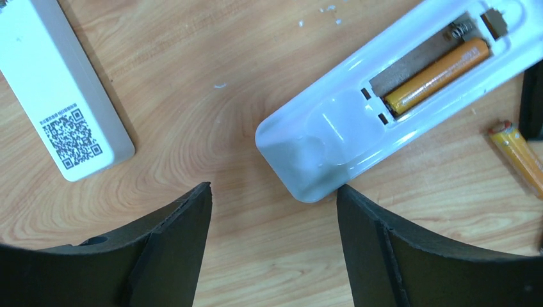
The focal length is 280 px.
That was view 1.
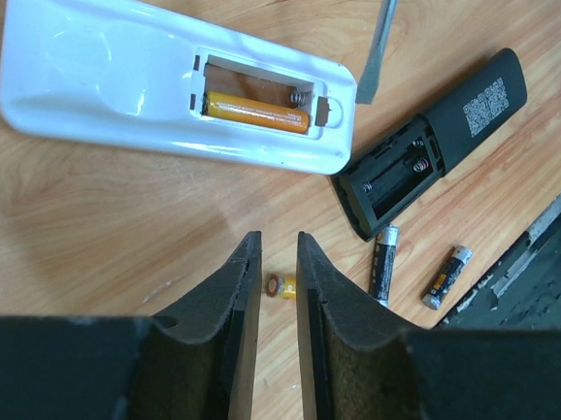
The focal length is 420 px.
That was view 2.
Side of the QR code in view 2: right.
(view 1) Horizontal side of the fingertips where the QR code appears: left
